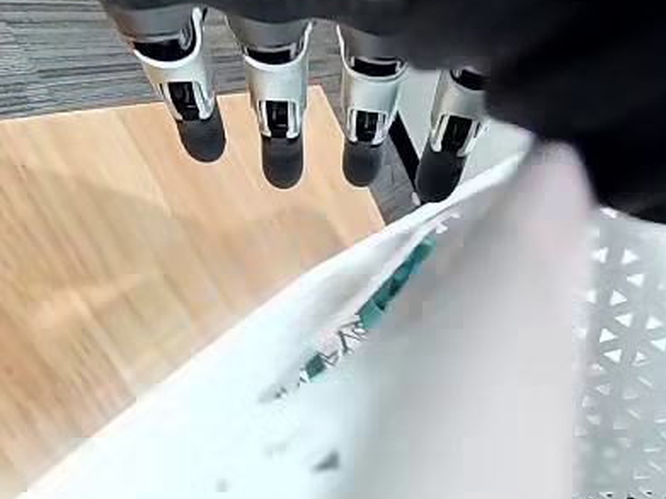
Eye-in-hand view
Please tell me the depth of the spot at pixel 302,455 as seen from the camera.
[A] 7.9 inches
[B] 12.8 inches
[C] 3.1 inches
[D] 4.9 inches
C
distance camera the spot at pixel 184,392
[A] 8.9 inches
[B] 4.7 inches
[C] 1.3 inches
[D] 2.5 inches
B
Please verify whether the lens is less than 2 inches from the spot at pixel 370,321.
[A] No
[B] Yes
A
